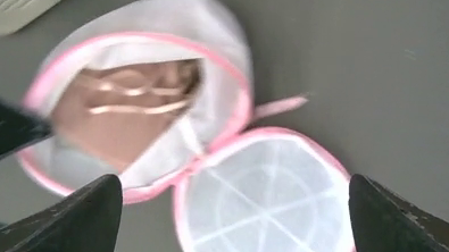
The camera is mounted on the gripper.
Seen in this image, does the gripper lie right or left of the laundry bag located at (143,93)?
A. right
B. left
Answer:
A
Is the gripper's fingertip position short of the laundry bag located at (143,93) after moving 8 centimetres forward?
A. Yes
B. No
Answer:
A
